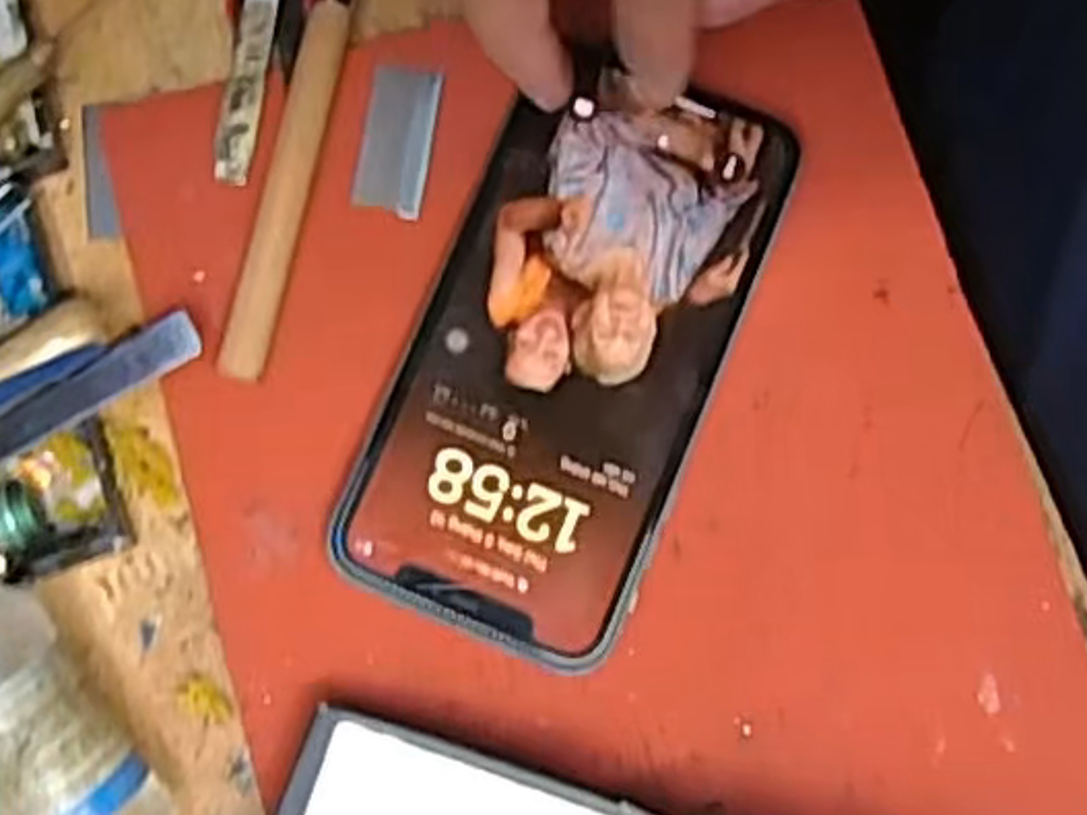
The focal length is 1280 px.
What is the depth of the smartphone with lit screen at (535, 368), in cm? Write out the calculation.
Edges: (705, 94), (483, 641)
Physical size ≈ 14.7 cm
Apparent size = √((705 - 483)² + (641 - 94)²) = 590 px
Distance from the camera = focal length × physical size / apparent size = 1280 × 14.7 / 590 = 31.9 cm
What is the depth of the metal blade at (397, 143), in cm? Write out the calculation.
Edges: (410, 67), (384, 213)
Physical size ≈ 3.9 cm
Apparent size = √((410 - 384)² + (213 - 67)²) = 148 px
Distance from the camera = focal length × physical size / apparent size = 1280 × 3.9 / 148 = 33.7 cm
